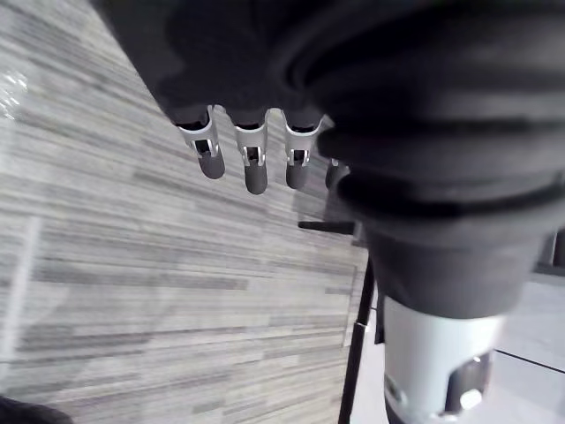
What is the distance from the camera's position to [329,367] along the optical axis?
38.03 inches

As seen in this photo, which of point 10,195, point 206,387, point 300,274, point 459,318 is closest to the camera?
point 459,318

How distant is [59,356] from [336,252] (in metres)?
0.742

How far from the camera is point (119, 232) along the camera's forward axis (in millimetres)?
481

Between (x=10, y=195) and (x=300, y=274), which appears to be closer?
(x=10, y=195)

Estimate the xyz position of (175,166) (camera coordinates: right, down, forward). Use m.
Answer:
(-0.231, -0.113, 0.535)

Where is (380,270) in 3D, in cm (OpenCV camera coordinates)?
(2.3, 1.2, 6.8)

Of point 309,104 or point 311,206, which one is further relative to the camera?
point 311,206

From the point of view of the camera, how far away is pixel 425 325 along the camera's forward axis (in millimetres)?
65

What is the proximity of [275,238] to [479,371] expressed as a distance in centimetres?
66.1

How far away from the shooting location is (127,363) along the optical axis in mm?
506

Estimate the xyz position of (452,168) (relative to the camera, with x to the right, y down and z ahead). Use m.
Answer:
(0.027, -0.009, 0.045)

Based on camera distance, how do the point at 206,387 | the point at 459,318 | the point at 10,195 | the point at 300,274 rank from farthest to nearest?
1. the point at 300,274
2. the point at 206,387
3. the point at 10,195
4. the point at 459,318

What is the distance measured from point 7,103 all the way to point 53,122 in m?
0.057

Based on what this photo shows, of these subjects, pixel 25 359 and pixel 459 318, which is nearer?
pixel 459 318

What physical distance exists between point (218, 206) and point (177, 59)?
55.3 centimetres

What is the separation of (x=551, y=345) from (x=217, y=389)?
83.1 centimetres

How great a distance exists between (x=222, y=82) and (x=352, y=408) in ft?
3.956

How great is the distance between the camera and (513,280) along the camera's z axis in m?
0.058

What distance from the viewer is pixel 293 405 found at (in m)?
0.844

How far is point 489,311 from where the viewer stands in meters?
0.060

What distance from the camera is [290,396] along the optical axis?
2.719 feet

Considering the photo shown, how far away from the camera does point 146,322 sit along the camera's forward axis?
1.721 ft
